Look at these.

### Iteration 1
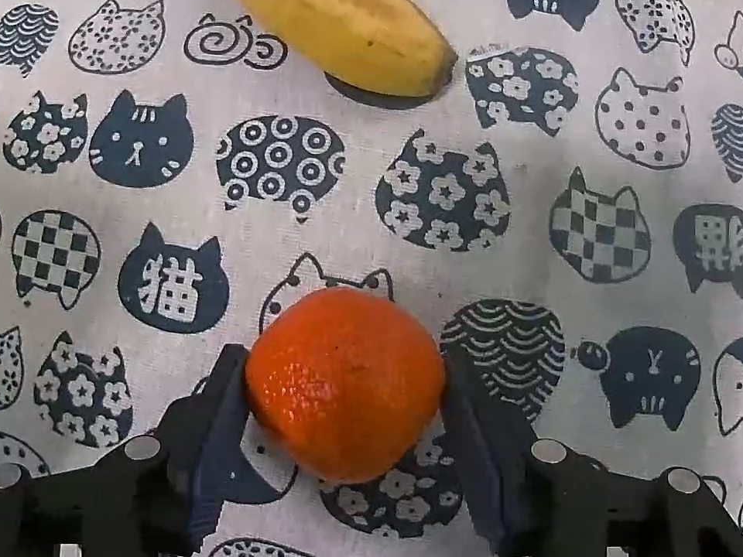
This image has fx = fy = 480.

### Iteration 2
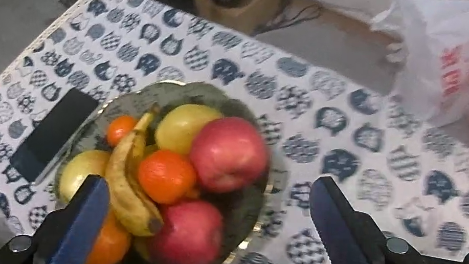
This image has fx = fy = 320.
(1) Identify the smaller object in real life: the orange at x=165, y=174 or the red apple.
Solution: The orange.
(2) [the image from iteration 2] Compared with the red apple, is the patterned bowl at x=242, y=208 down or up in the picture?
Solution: Down.
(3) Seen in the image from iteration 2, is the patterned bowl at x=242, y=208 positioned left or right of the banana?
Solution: Right.
